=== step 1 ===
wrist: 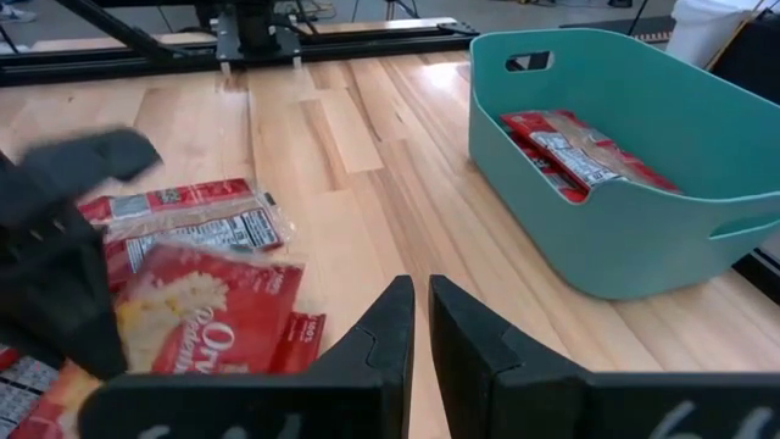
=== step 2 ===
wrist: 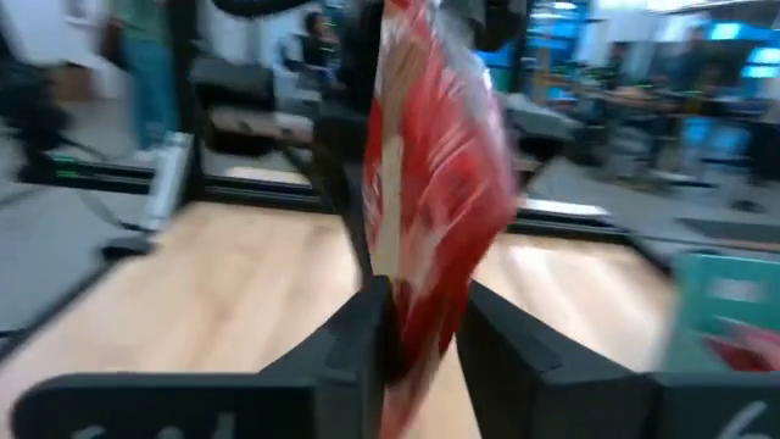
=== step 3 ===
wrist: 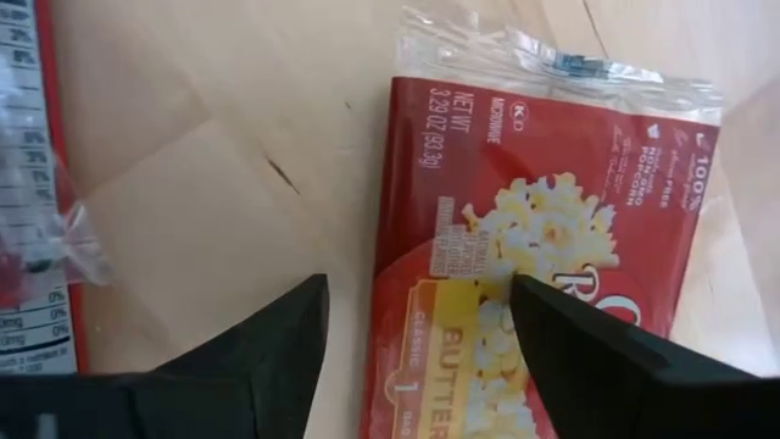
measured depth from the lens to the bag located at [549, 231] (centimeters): 10.7
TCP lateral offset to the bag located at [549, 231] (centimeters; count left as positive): -3.3
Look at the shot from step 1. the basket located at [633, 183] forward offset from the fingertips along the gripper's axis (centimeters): 12.1
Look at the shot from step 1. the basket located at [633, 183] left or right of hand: right
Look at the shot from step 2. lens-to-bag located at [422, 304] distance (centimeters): 8.7
